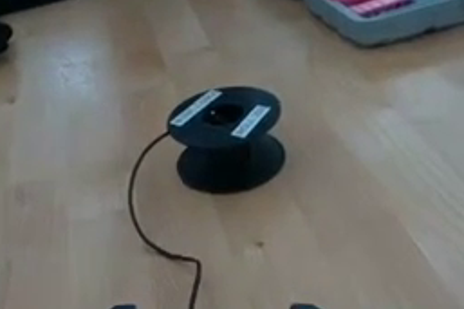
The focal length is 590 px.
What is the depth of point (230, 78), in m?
0.445
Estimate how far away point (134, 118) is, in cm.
42.7
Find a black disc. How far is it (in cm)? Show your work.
Position in the image: (208, 172)
Edges: (178, 176), (283, 157)
Size in the image = √((283 − 178)² + (176 − 157)²) = 107 px
True size ≈ 6.4 cm
Depth = focal length × true size / size in the image = 590 × 6.4 / 107 = 35.3 cm
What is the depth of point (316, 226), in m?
0.304
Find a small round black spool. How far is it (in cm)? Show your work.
Position in the image: (222, 120)
Edges: (220, 89), (232, 192)
Size in the image = √((232 − 220)² + (192 − 89)²) = 104 px
True size ≈ 6.5 cm
Depth = focal length × true size / size in the image = 590 × 6.5 / 104 = 36.9 cm
